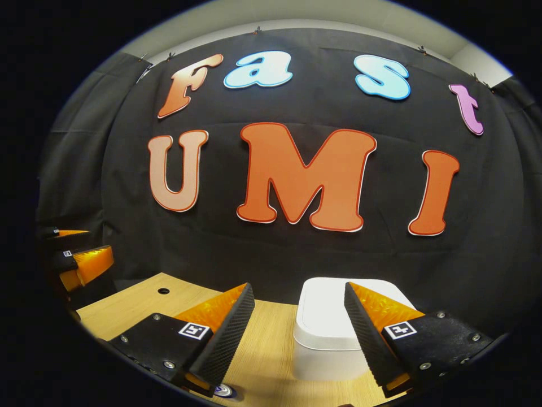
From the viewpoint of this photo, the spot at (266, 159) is 0.463 m away.
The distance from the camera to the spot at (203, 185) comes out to 0.528 m.
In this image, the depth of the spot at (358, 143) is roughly 0.415 m.
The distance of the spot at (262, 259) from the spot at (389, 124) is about 0.606 m.
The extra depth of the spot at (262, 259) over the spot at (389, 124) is 0.151 m.
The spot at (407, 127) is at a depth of 0.378 m.
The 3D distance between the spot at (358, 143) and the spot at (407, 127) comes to 0.192 m.
